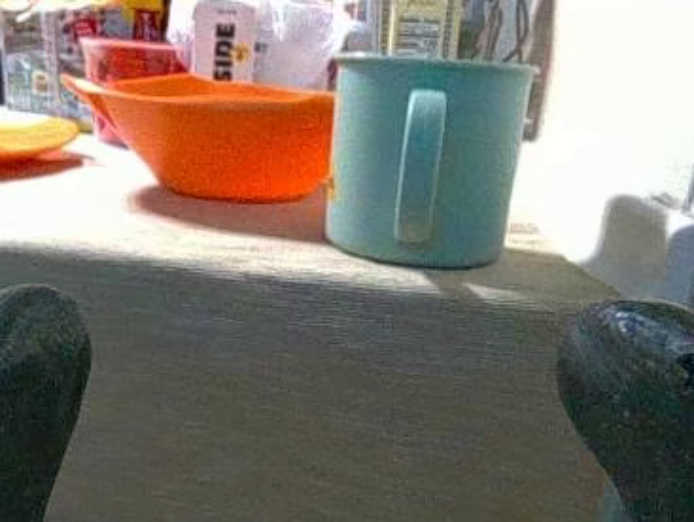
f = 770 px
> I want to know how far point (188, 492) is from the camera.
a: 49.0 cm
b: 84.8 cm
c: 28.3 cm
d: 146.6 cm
c
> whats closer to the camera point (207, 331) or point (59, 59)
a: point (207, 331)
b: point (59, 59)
a
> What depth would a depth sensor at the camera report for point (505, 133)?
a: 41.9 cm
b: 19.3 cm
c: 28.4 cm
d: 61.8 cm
c
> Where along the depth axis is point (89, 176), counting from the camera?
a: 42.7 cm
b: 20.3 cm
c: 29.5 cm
a
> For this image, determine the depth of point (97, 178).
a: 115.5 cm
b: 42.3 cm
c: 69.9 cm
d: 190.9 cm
b
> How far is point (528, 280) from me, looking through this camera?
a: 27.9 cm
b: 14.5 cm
a
